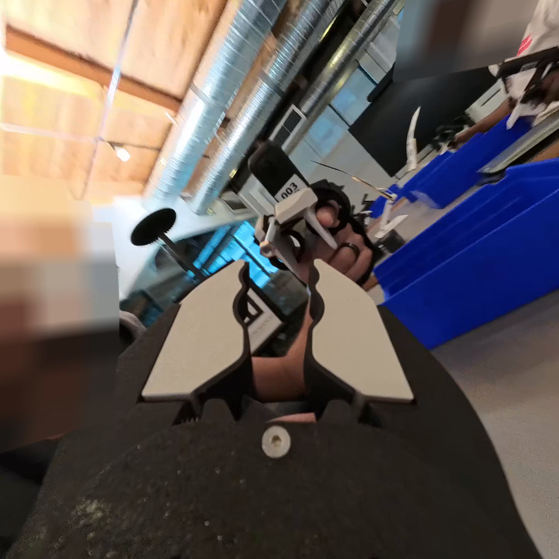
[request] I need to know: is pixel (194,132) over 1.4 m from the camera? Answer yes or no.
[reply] yes
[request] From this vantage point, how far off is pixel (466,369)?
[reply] 0.28 m
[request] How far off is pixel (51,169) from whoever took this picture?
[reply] 2.53 m
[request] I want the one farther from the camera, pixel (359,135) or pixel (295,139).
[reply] pixel (295,139)
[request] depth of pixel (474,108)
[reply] 3.62 m
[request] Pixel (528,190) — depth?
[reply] 0.38 m
